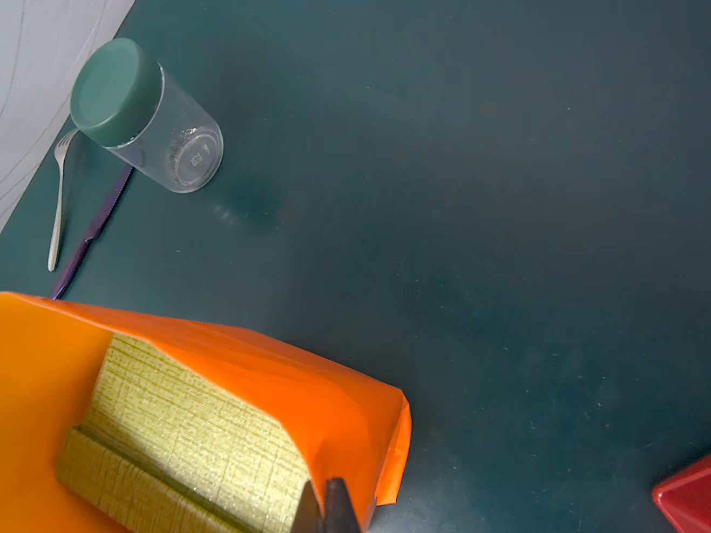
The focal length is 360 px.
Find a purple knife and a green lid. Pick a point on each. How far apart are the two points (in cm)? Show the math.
Purple knife: at (99, 221), depth ≈ 44.7 cm
Green lid: at (117, 89), depth ≈ 29.4 cm
Difference in the image plane ≈ 12.5 cm
Depth difference = 44.7 - 29.4 = 15.3 cm
Straight-line distance = √(difference in the image plane² + depth difference²) = √(12.5² + 15.3²) = 19.8 cm
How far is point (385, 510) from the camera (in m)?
0.254
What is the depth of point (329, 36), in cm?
37.6
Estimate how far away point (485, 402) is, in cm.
24.7
